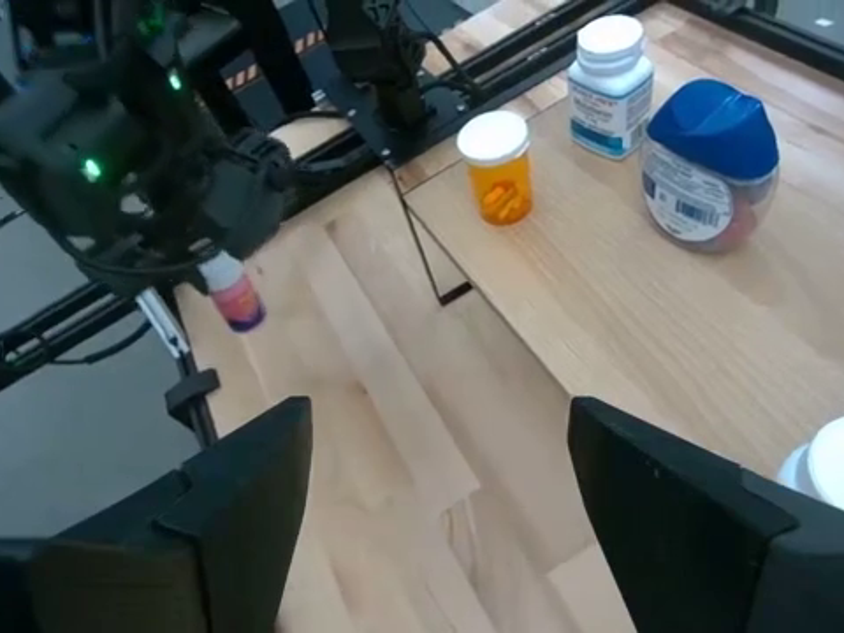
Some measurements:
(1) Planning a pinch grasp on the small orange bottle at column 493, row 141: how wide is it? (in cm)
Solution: approx. 3.8 cm
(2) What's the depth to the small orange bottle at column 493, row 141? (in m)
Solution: approx. 0.360 m
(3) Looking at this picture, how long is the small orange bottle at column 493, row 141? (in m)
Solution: approx. 0.075 m
